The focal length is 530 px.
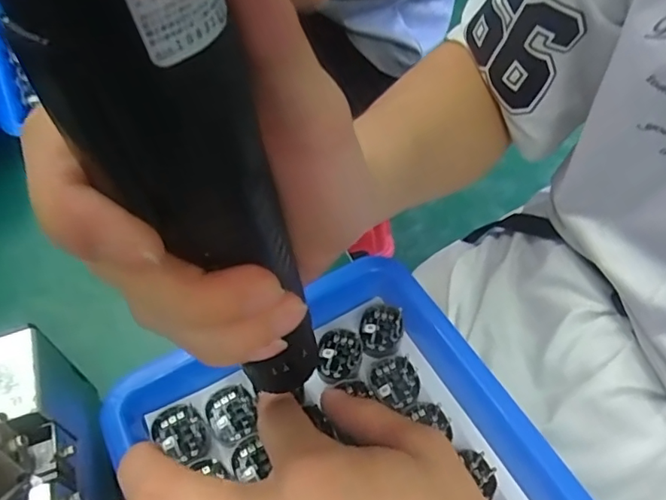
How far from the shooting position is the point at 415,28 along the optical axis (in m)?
0.748

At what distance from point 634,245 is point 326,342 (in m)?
0.183

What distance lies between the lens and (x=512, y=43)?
0.291m

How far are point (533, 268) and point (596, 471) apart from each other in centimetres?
14.4

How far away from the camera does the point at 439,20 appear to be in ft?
2.559

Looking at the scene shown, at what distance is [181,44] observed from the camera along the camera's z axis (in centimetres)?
9.8

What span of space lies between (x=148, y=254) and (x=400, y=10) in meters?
0.691

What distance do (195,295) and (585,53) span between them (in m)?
0.253

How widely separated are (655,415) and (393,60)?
595 millimetres

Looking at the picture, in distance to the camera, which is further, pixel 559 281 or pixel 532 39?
pixel 559 281

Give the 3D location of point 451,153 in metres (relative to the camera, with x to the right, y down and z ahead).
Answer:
(0.067, -0.054, 0.294)

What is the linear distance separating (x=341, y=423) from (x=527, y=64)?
219 mm

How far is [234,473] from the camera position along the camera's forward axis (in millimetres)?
253

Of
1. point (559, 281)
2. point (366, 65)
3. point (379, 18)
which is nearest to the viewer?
point (559, 281)

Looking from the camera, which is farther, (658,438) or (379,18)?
(379,18)

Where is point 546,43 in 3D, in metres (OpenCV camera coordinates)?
(0.116, -0.112, 0.277)

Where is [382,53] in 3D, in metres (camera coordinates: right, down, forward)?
(0.072, -0.279, 0.748)

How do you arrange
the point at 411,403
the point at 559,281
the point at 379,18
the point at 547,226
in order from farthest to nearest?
the point at 379,18 > the point at 547,226 > the point at 559,281 > the point at 411,403

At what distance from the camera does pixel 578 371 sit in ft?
1.111

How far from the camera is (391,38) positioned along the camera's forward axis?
745 millimetres

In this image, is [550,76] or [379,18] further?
[379,18]

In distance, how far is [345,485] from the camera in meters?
0.177

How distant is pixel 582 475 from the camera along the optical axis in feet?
1.058
